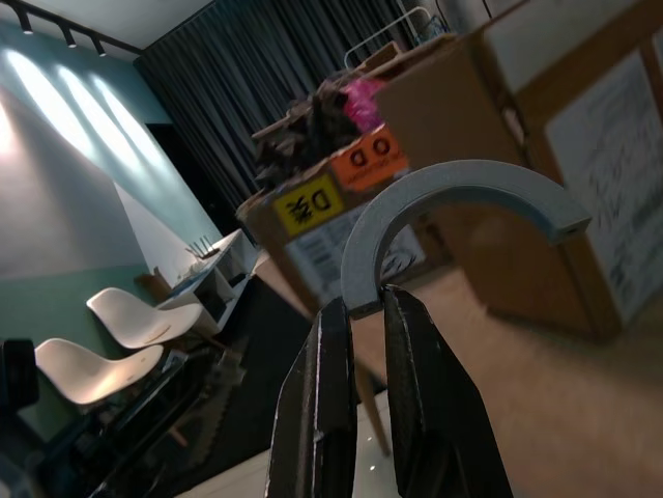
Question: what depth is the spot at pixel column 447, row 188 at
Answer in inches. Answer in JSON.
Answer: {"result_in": 4.2}

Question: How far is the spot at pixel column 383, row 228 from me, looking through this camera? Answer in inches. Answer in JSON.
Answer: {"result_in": 4.2}

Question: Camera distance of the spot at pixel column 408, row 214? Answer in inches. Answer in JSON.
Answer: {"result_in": 4.3}

